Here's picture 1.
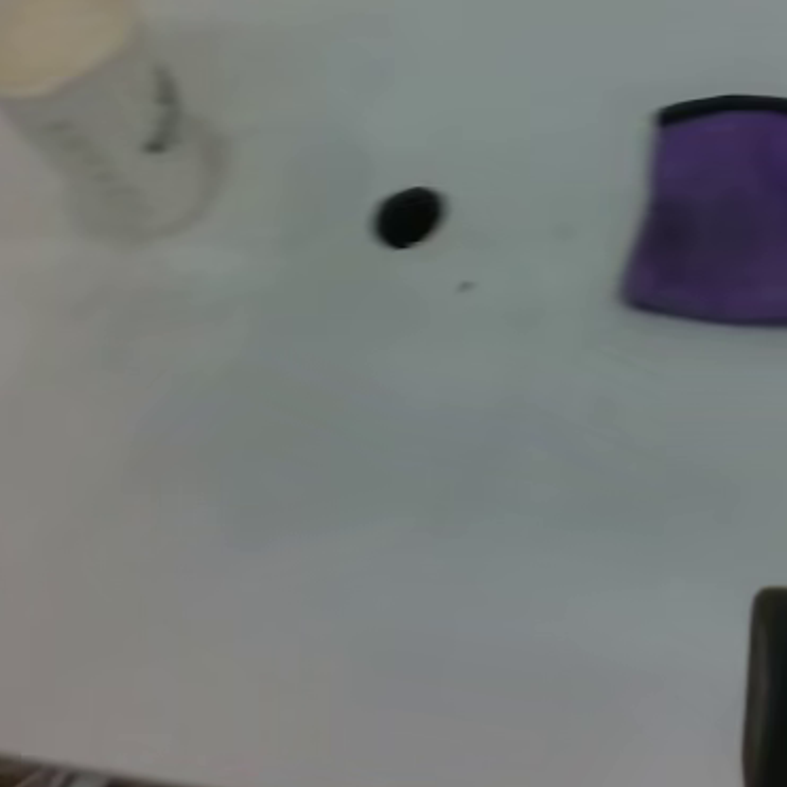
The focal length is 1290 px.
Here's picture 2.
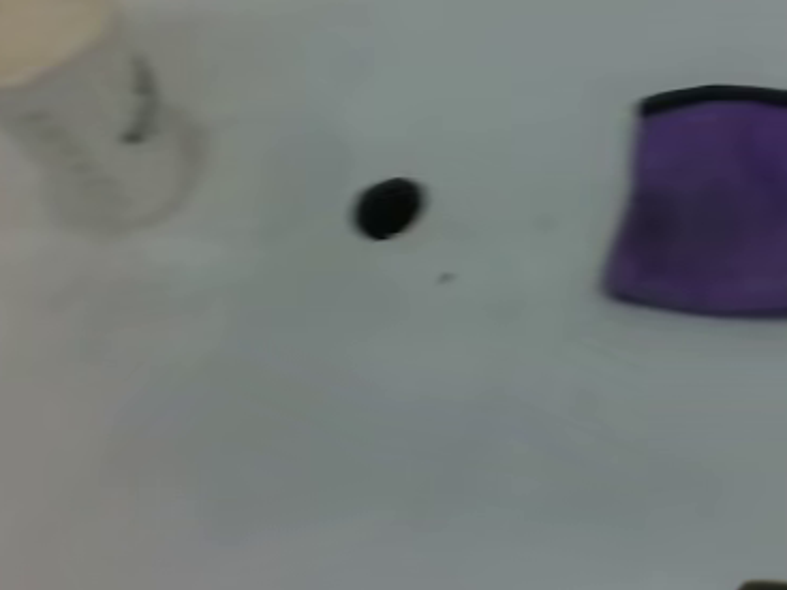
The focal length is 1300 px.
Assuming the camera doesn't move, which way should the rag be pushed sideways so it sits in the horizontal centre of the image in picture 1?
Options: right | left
left
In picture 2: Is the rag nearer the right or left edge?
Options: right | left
right
